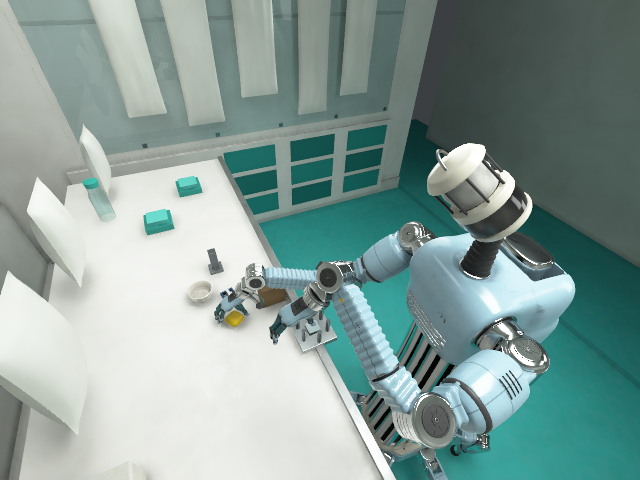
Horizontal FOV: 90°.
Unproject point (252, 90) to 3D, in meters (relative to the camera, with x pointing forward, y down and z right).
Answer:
(2.157, -1.001, -0.452)

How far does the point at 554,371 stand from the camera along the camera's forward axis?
196.9cm

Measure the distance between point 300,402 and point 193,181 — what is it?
4.226ft

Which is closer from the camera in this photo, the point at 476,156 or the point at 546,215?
the point at 476,156

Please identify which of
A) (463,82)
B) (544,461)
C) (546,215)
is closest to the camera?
(544,461)

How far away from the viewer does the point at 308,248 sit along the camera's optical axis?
2.718 m

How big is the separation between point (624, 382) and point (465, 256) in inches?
78.44

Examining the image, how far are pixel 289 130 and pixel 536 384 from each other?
7.799ft

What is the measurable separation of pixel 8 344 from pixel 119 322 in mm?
524

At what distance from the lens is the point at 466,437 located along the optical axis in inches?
57.18

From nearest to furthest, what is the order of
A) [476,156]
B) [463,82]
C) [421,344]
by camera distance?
[476,156], [421,344], [463,82]

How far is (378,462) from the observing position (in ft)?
2.755

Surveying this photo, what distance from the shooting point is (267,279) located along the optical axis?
106.3 cm

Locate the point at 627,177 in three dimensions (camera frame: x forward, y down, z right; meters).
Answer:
(2.582, -0.501, 2.464)

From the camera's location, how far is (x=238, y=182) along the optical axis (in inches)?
101.29

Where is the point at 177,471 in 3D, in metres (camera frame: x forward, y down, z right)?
(0.824, 0.592, -0.364)

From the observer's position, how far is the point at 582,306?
2.351m

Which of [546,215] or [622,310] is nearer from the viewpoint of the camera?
[622,310]

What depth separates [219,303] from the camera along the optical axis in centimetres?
121.9

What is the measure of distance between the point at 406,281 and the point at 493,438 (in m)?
1.097

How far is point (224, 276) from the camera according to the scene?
4.331ft

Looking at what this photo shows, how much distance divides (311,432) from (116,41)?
80.30 inches

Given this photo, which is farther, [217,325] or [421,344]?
[217,325]
